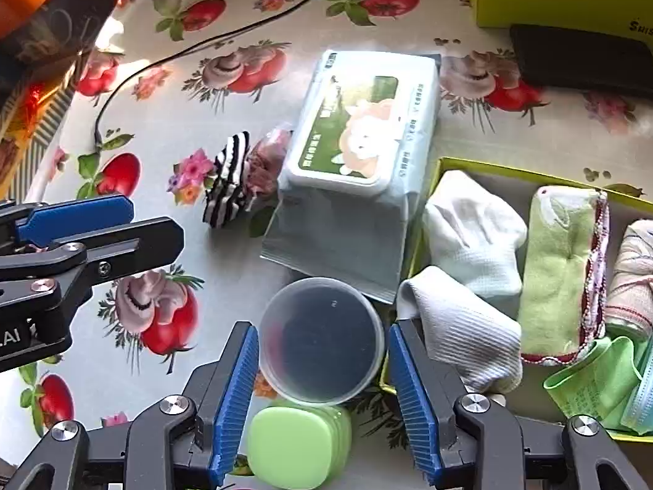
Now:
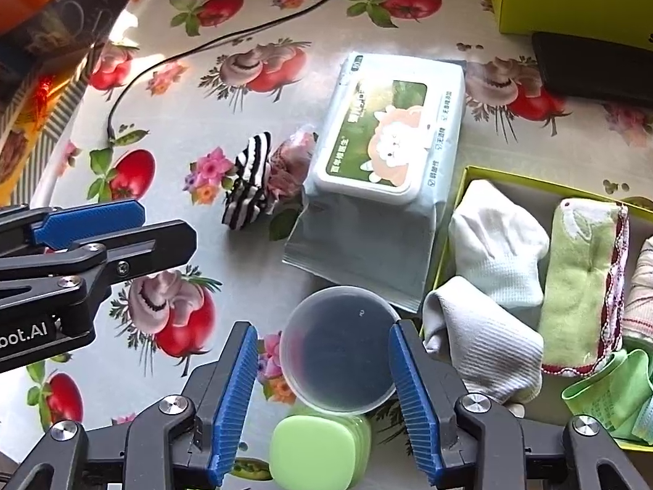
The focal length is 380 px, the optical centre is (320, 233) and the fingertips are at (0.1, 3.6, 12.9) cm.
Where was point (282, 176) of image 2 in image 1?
[260, 174]
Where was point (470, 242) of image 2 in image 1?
[443, 231]
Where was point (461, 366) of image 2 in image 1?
[436, 356]
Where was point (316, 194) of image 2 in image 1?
[289, 189]
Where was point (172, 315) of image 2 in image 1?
[158, 313]
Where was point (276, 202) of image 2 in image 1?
[254, 199]
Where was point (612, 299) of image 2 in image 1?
[592, 285]
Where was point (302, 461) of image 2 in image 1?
[281, 454]
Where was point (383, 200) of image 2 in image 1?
[354, 192]
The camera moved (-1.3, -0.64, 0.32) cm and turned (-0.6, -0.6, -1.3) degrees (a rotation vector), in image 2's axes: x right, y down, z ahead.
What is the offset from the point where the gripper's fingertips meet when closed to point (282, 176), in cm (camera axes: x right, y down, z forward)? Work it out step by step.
Same point in image 1: (260, 174)
Lens distortion: small
Corrected for the turn = (260, 174) rotated by (0.6, 0.6, 1.3) degrees = (265, 169)
Parallax in x = 265 - 282 = -17 px
Pixels from centre = 265 - 320 = -55 px
Depth = (focal length * move right - pixels from centre * move ahead) / parallax = (380 * (-1.3) - (-55) * 0.32) / (-17) = (-494 - (-17.6)) / (-17) = -476.4 / (-17) = 28.0 cm
Right of the camera = (x - centre x) * depth / focal length = (282 - 320) * 28.0 / 380 = -2.8 cm
Down from the camera = (y - centre y) * depth / focal length = (176 - 233) * 28.0 / 380 = -4.2 cm
From the fingertips = (right, down, depth) - fingertips = (-2.8, -4.2, 28.0) - (0.1, 3.6, 12.9) = (-2.9, -7.8, 15.1) cm
If I closed now, would that point be between the fingertips? no
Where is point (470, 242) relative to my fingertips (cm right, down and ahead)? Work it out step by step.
Same point in image 1: (443, 231)
Lens distortion: too large to triangulate
Estimated depth: about 20.8 cm
Right of the camera: about 8.7 cm
Down from the camera: about 0.5 cm
From the fingertips = (right, down, depth) - fingertips = (8.7, 0.5, 20.8) - (0.1, 3.6, 12.9) = (8.6, -3.1, 7.9) cm
If I closed now, would that point be between the fingertips? no
